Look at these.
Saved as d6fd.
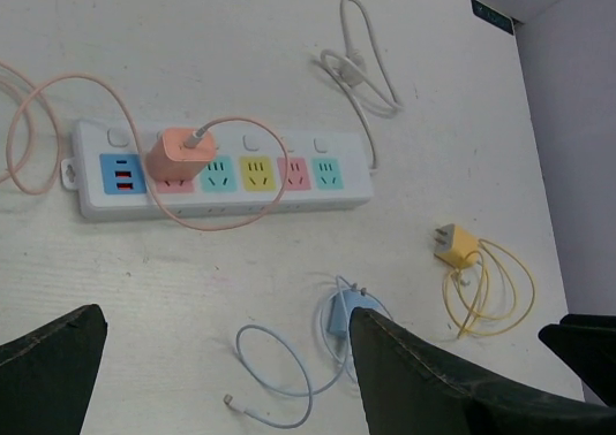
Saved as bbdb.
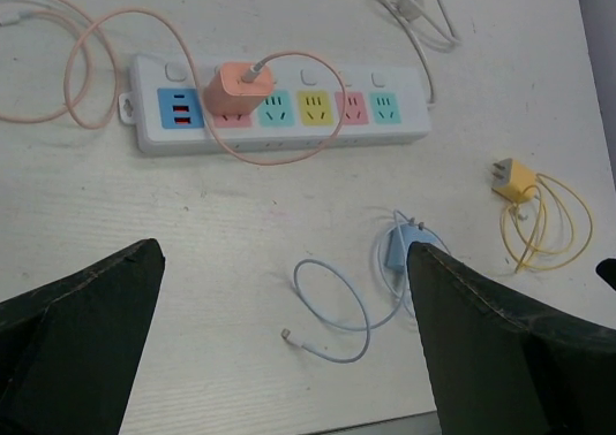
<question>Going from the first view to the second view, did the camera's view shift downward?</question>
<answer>yes</answer>
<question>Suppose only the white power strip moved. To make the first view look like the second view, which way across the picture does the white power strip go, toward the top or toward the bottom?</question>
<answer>toward the top</answer>
